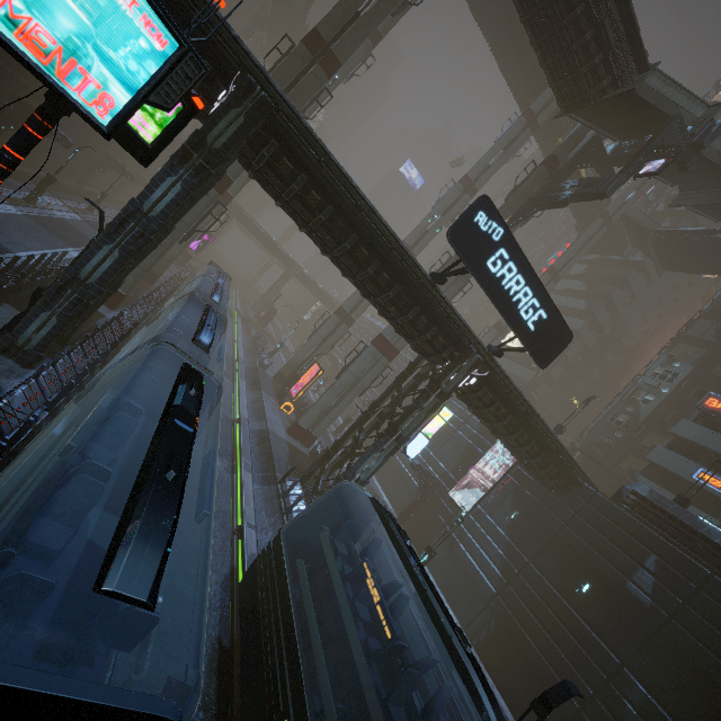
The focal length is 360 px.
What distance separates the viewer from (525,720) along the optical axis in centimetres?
1806

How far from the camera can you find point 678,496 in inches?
850

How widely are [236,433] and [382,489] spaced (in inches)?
697

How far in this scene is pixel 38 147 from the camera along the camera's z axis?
1188 inches

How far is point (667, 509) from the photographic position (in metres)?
19.8

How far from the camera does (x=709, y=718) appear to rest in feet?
47.7

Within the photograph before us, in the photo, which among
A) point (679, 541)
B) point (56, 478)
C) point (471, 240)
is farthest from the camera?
point (679, 541)

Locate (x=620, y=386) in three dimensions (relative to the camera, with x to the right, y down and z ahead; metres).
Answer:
(37.28, 3.80, 51.75)

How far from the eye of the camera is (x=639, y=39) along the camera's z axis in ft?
61.8

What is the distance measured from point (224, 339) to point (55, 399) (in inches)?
1147

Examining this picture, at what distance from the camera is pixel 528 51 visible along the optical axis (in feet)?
117

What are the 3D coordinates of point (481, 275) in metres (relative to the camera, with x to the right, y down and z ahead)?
(4.43, -3.11, 13.19)

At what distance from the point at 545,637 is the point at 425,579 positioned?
55.3 feet

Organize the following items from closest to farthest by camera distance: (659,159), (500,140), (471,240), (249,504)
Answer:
1. (471,240)
2. (249,504)
3. (659,159)
4. (500,140)

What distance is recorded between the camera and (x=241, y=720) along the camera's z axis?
838 cm

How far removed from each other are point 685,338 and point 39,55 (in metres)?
47.5

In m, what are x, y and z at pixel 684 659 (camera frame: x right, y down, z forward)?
(14.28, 13.18, 15.89)

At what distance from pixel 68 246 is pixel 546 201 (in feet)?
105

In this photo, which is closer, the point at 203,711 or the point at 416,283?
the point at 203,711

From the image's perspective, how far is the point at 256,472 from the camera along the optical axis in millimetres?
20219

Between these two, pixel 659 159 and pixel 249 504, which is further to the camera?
pixel 659 159

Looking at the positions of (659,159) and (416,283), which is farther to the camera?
(659,159)

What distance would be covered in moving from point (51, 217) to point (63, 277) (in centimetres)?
1990
